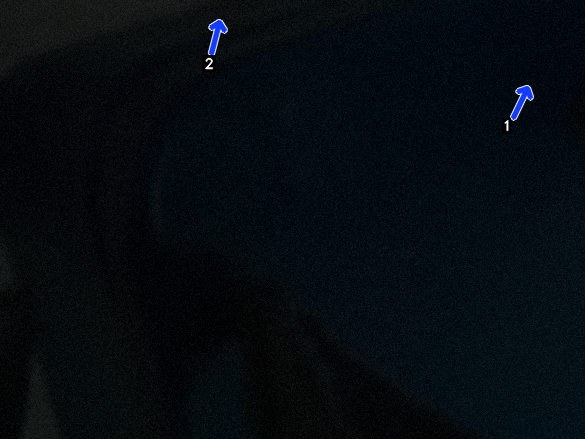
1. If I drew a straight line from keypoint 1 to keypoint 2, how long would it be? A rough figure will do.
74 mm
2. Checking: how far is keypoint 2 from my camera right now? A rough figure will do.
179 mm
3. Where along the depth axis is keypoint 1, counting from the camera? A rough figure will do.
199 mm
